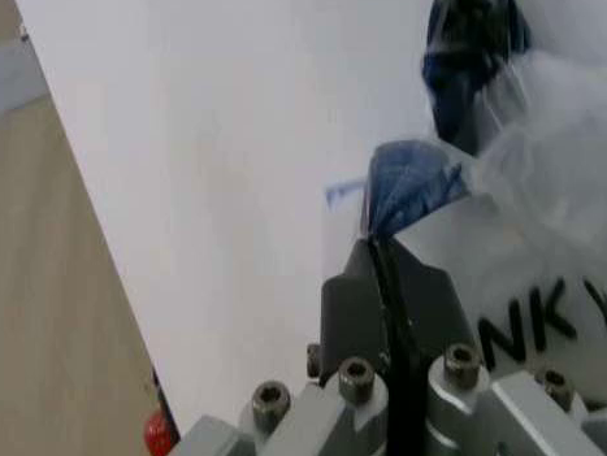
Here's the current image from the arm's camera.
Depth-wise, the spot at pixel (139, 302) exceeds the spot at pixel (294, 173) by 424 millimeters.
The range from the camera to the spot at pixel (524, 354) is 211 millimeters.
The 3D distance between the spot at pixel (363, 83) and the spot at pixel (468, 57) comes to 101 millimeters.
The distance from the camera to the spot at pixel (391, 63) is 249 millimeters.
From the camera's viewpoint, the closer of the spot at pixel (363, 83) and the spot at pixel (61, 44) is the spot at pixel (363, 83).
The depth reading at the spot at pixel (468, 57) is 174 millimeters.
